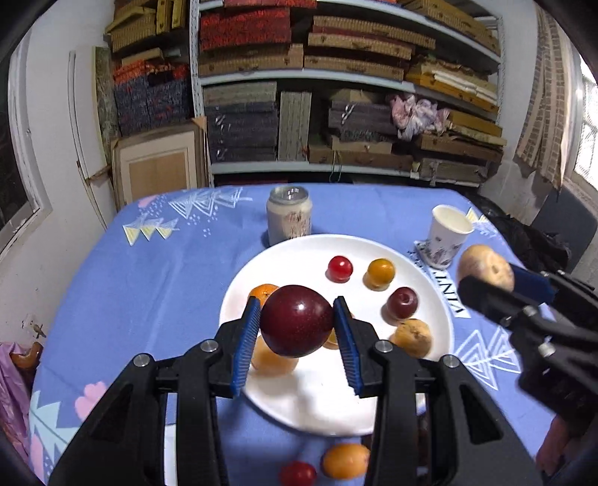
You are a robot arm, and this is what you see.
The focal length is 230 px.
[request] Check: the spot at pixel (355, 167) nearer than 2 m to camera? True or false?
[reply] true
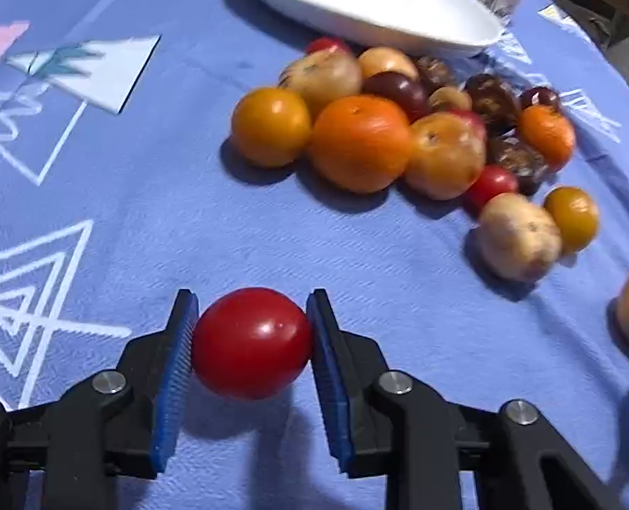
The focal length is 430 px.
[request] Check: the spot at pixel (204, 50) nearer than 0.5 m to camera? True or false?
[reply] true
